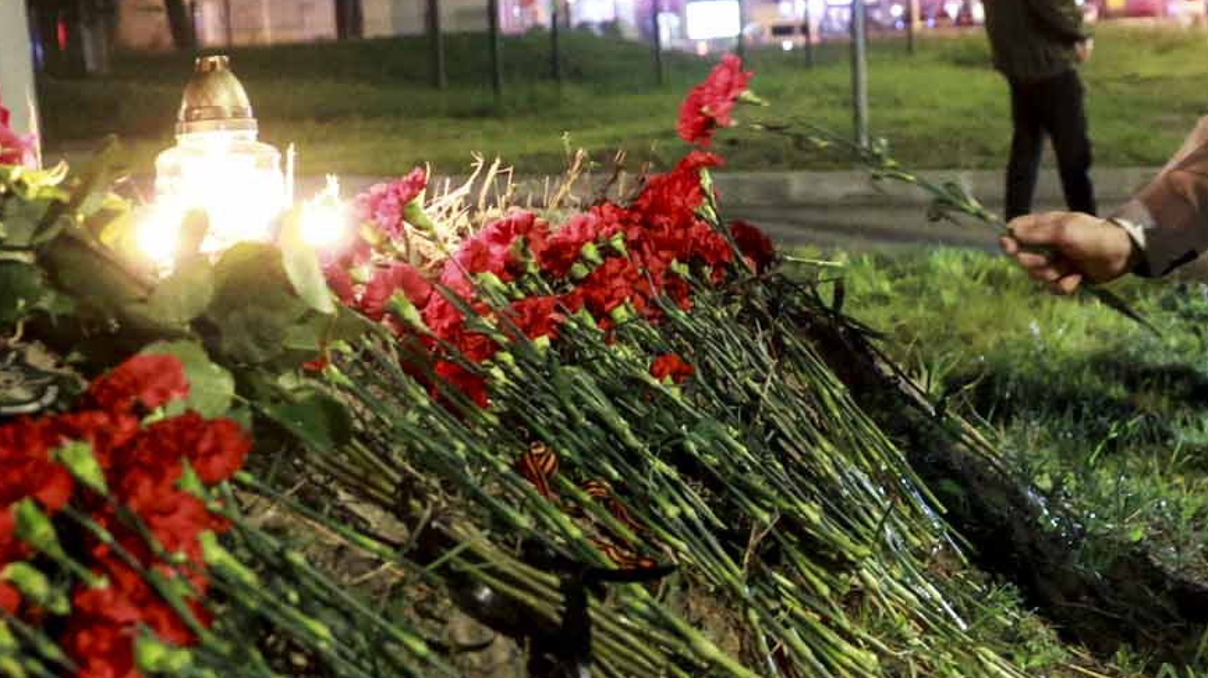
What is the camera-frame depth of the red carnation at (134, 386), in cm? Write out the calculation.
Opposite edges: (82, 408), (182, 363)
Physical size parallel to the image plane ≈ 11.3 cm
Apparent size = √((182 - 82)² + (408 - 363)²) = 110 px
Focal length ≈ 1550 px
Depth = focal length × physical size / apparent size = 1550 × 11.3 / 110 = 159.2 cm
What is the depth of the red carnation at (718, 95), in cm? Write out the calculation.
Opposite edges: (679, 138), (749, 70)
Physical size parallel to the image plane ≈ 18.9 cm
Apparent size = √((749 - 679)² + (138 - 70)²) = 98 px
Depth = focal length × physical size / apparent size = 1550 × 18.9 / 98 = 298.9 cm
